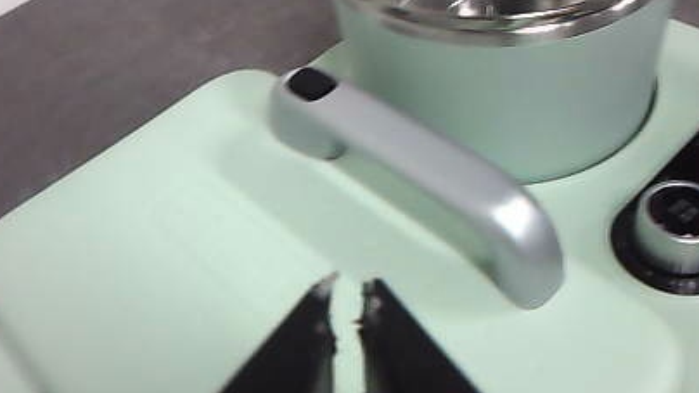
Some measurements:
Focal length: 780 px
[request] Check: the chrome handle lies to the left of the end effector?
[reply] No.
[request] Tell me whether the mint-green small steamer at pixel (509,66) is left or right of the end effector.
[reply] right
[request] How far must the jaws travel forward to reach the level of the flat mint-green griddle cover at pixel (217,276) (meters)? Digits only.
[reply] 0.163
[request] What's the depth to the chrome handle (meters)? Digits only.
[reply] 0.278
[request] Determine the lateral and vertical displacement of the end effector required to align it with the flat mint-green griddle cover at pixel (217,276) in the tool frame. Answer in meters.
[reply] 0.053 to the left and 0.095 down
